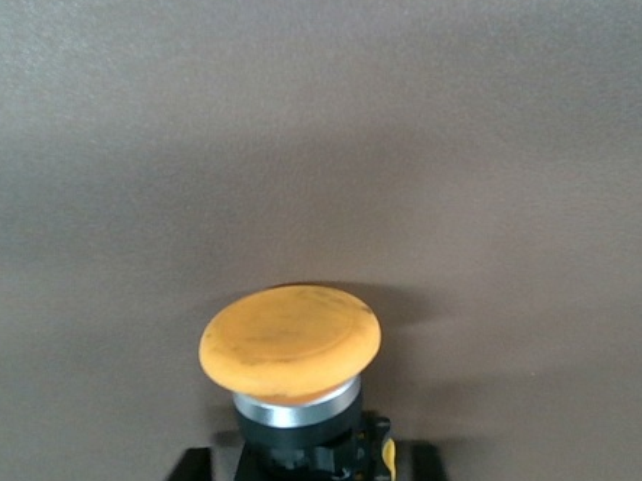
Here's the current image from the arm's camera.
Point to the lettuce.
I'd need a view that shows the lettuce, and this one doesn't.
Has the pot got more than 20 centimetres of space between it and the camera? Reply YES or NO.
I don't see any pot in this image.
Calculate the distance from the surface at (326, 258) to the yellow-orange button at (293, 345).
The 3D distance between the surface at (326, 258) and the yellow-orange button at (293, 345) comes to 2.7 centimetres.
